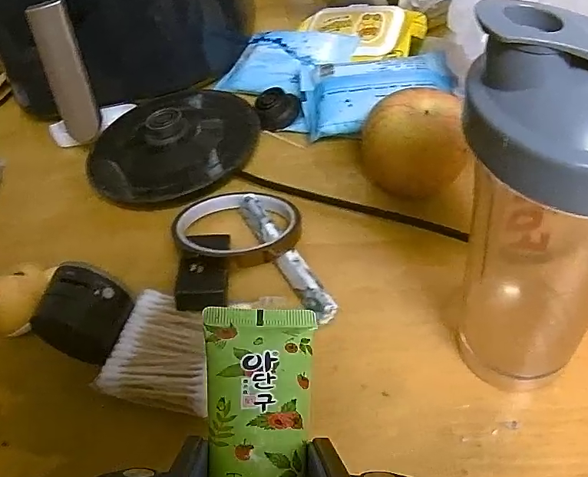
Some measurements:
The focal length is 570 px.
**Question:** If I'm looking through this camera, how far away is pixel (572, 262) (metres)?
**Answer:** approximately 0.219 m

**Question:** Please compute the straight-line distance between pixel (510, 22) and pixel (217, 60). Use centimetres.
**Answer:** approximately 39.9 cm

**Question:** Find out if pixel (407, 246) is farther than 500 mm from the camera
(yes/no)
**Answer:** no

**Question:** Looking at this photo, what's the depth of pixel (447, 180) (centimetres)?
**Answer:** approximately 38.8 cm

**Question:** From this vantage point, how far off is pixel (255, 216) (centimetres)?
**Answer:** approximately 40.5 cm

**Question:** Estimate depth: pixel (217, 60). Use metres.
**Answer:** approximately 0.539 m

